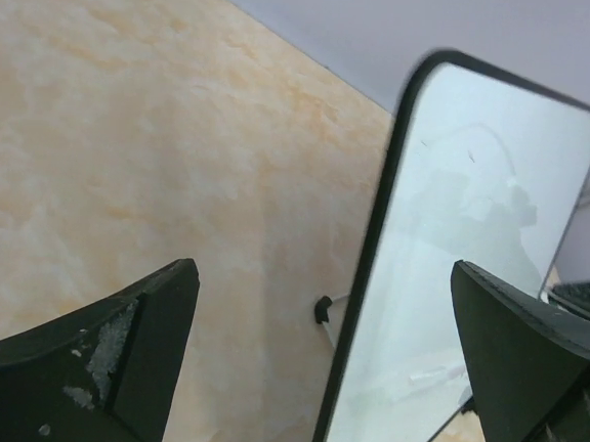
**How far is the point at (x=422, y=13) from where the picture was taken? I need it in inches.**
I'd say 21.7 inches.

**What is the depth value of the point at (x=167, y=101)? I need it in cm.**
Roughly 37.8 centimeters.

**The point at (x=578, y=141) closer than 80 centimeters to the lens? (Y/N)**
Y

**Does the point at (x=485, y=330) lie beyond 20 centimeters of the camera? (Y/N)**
N

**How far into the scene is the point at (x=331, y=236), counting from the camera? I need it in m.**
Roughly 0.444 meters from the viewpoint.

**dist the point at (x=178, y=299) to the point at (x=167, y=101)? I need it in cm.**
Approximately 28.4 centimeters.

